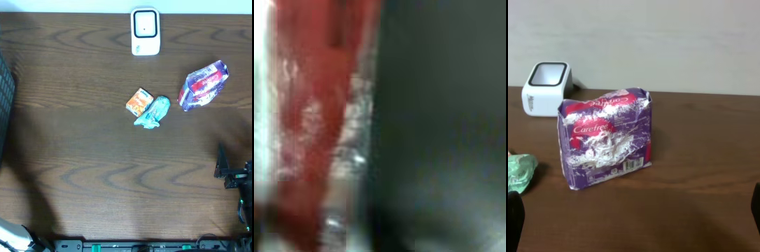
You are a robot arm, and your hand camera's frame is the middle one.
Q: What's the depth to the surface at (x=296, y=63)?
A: 0.070 m
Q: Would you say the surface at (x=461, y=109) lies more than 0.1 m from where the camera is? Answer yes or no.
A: no
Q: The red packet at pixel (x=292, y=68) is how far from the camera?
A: 0.070 m
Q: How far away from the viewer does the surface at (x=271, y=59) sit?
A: 0.069 m
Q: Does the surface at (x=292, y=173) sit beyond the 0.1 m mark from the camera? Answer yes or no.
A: no
